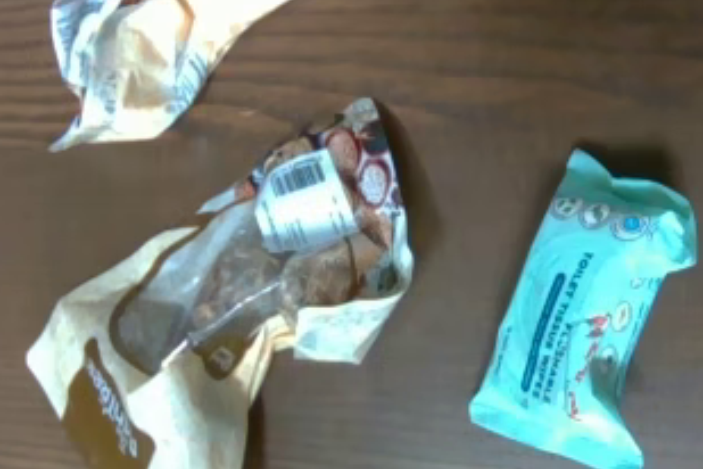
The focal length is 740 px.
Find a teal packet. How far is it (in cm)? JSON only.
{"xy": [619, 228], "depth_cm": 27.9}
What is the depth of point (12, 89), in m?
0.393
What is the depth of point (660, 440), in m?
0.322
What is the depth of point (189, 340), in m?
0.321
